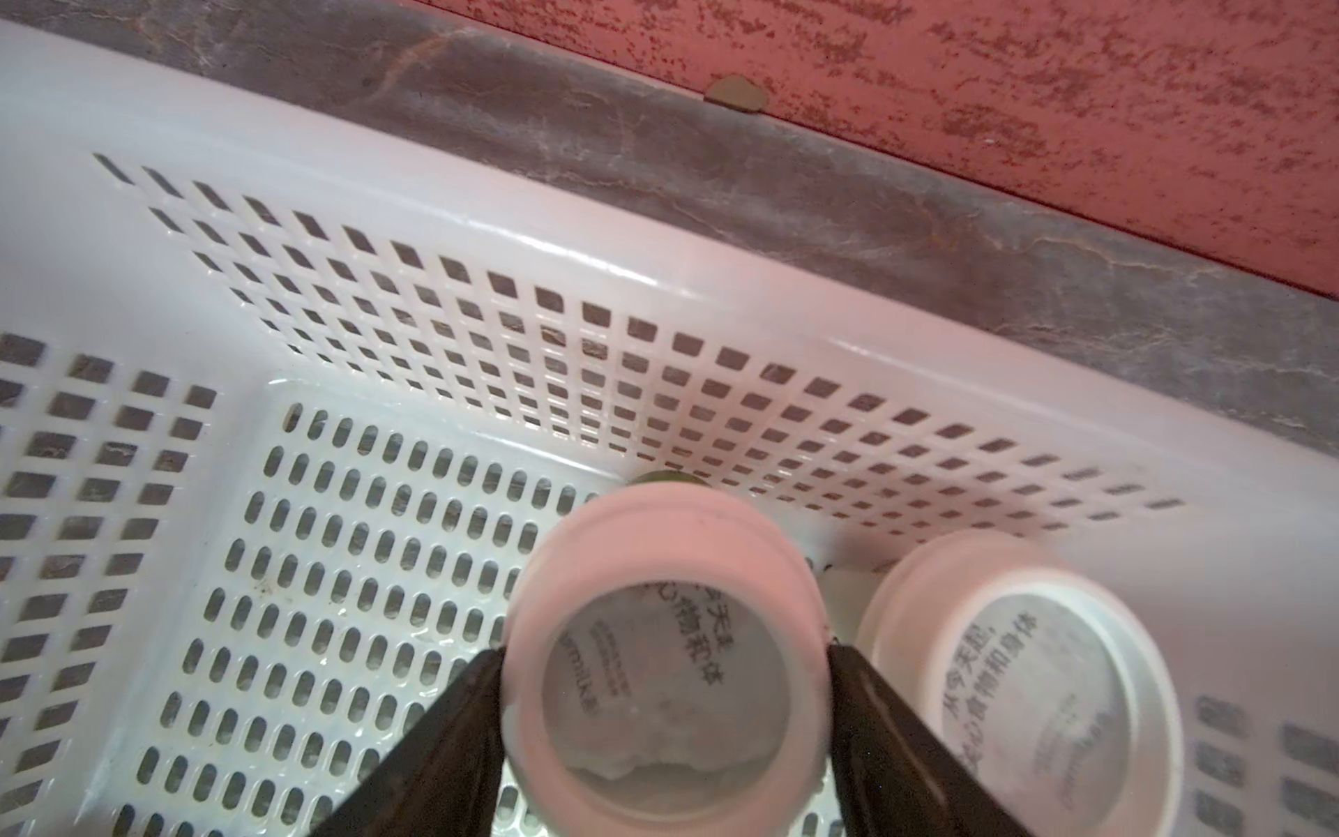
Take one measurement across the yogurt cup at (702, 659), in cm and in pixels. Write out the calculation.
Actual span ≈ 5.8 cm
Endpoints: (504, 659), (828, 659)
Span in pixels = 828 − 504 = 324 px
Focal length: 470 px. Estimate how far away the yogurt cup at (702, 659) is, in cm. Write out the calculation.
Depth = focal length × actual span / span in pixels = 470 × 5.8 / 324 = 8.4 cm
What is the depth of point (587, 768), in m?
0.09
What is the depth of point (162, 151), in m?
0.09
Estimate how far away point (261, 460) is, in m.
0.17
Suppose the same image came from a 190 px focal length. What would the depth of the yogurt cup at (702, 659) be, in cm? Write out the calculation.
Depth = focal length × actual span / span in pixels = 190 × 5.8 / 324 = 3.4 cm
